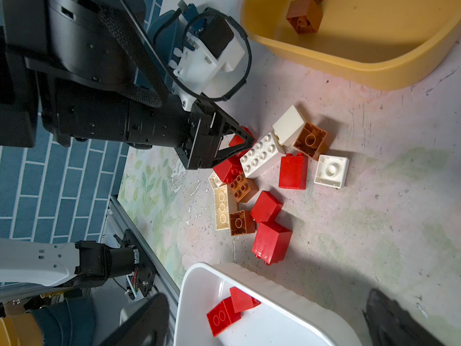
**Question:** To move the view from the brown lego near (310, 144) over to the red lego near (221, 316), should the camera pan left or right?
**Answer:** left

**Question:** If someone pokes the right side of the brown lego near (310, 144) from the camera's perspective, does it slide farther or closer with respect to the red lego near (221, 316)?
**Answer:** closer

